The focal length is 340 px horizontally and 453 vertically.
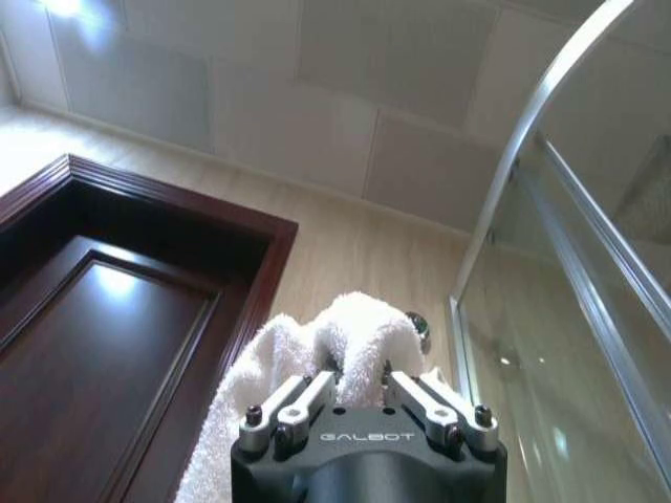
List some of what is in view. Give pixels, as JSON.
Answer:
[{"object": "towel", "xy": [355, 330]}]

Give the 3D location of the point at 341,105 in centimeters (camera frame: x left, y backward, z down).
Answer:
(-0.9, -119.9, -39.2)

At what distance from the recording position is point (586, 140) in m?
1.092

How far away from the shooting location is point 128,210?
1134 millimetres

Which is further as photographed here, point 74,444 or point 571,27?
point 571,27

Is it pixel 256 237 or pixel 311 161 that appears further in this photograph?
pixel 311 161

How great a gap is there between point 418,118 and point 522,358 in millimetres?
698

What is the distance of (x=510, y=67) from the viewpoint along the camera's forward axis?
3.452 feet

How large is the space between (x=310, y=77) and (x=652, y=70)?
990 millimetres

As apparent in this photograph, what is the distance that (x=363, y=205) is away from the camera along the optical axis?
1353 millimetres

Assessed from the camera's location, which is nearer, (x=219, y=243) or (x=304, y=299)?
(x=304, y=299)

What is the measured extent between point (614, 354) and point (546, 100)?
492 millimetres

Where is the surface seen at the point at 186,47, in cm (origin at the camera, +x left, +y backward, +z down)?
(53.3, -119.4, -54.2)

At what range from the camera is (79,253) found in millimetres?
1072

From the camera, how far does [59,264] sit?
1028 mm

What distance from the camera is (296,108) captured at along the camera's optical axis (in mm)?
1230

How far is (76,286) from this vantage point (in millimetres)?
996

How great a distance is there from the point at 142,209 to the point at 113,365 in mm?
423
